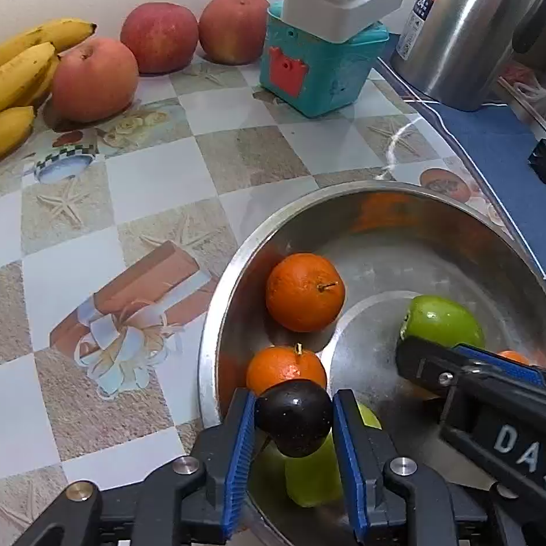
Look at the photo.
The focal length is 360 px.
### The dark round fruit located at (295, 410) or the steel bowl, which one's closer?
dark round fruit

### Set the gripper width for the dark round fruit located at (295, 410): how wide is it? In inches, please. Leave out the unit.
1.0

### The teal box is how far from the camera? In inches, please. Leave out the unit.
8.9

